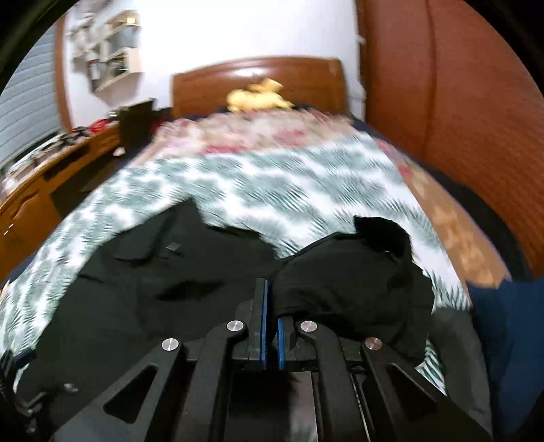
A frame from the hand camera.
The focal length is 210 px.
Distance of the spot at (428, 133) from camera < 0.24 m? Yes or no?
No
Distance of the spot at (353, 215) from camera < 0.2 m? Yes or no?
No
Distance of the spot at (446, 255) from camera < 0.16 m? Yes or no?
No
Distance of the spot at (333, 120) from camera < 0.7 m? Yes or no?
No
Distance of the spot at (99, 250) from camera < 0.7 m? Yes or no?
Yes
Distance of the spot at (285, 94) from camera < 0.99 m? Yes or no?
No
